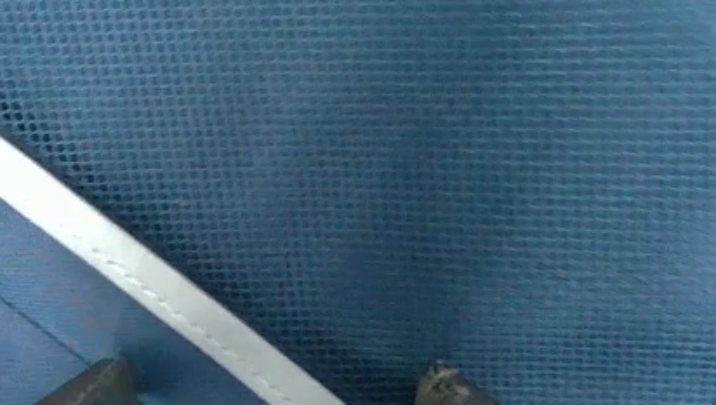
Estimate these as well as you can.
**Can you tell how far the surface at column 492, row 117 is from the camera?**
13.6 cm.

**Distance of the surface at column 381, row 91 from the lens?**
13.6 cm.

**What's the distance from my viewpoint to the surface at column 377, row 37?**
13.5 cm.

**Kindly provide the distance between the surface at column 381, row 91 and the surface at column 42, row 35.**
6.3 cm.

**Between the surface at column 409, row 72 and the surface at column 593, row 289, what's the distance?**
5.1 cm.

**Can you tell how far the surface at column 42, row 35 is from the camera?**
13.7 cm.

